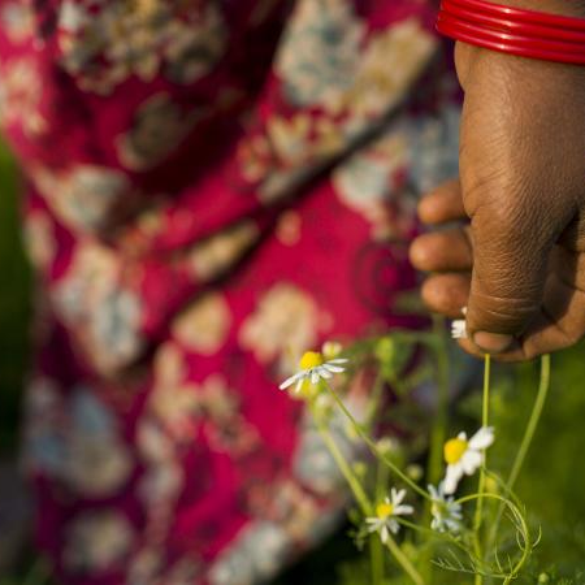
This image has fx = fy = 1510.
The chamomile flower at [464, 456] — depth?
19.6 in
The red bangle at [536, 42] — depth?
19.3 in
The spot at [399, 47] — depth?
27.7 in
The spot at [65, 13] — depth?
26.8 in
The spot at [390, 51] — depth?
27.7 in
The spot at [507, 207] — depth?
19.4 in
